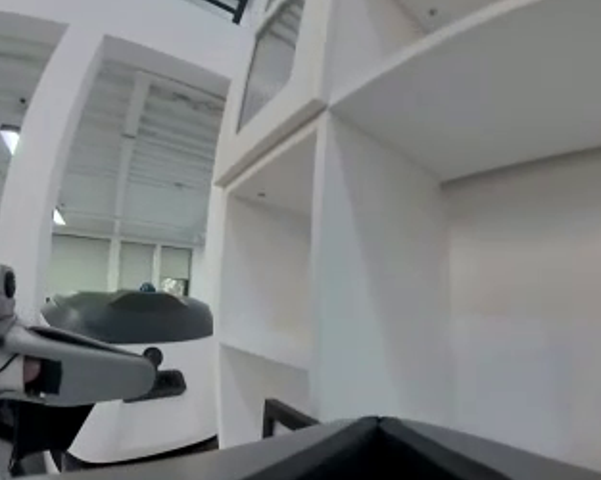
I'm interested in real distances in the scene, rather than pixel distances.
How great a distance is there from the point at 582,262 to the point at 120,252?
21.109ft

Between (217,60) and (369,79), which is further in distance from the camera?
(217,60)

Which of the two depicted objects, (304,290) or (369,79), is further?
(304,290)

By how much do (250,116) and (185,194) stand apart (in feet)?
13.478

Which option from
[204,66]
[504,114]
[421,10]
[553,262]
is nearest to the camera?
[504,114]

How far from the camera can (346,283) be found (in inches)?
11.01

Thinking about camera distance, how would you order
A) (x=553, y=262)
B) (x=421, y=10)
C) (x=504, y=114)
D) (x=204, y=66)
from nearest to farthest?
(x=504, y=114), (x=553, y=262), (x=421, y=10), (x=204, y=66)

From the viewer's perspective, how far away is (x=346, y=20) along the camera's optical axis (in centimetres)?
33.4

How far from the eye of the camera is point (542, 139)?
26.2 centimetres

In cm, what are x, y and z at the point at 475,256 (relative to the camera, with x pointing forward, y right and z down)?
(37.1, 25.4, 2.0)

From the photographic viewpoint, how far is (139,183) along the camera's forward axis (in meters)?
3.812

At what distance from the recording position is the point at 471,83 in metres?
0.218

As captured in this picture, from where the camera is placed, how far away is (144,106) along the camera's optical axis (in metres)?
2.365

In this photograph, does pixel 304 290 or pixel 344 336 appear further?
pixel 304 290

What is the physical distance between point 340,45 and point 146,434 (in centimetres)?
91.3

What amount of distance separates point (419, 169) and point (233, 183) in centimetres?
30.1

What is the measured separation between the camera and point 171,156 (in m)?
3.220

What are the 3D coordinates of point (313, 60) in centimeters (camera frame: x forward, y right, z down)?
(31.2, 0.6, -20.4)

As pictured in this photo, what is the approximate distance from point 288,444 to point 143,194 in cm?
472.2

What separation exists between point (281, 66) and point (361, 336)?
388 mm

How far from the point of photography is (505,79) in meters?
0.200

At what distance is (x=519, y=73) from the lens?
0.188 metres

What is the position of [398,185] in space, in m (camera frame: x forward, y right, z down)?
(0.350, 0.120, -0.072)
